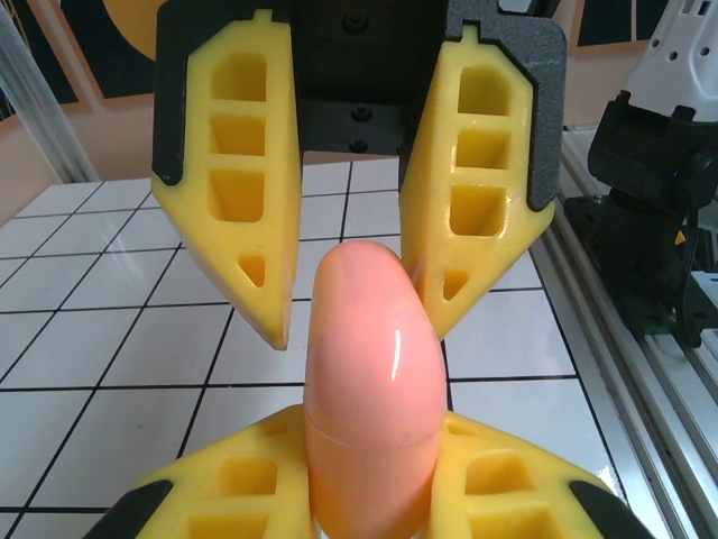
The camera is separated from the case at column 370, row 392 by 59 millimetres.
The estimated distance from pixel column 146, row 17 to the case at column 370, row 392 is 728 millimetres.
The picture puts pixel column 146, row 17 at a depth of 612 millimetres.
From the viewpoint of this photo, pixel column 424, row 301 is 86 millimetres away.
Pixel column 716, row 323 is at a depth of 353 millimetres.
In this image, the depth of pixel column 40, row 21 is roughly 623 millimetres.
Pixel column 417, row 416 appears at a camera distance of 60 millimetres.
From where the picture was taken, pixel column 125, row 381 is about 385 millimetres away.
